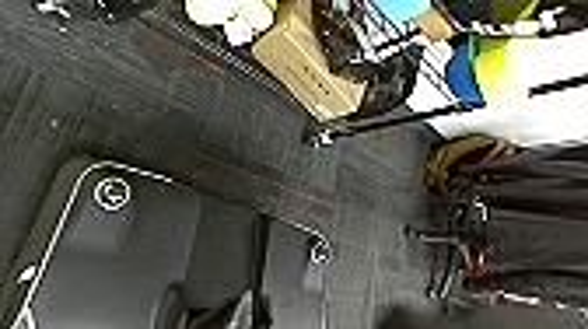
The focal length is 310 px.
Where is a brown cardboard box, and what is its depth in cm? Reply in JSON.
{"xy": [285, 50], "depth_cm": 80.5}
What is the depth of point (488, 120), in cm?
163.9
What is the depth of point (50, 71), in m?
0.730
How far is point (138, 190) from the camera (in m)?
0.585
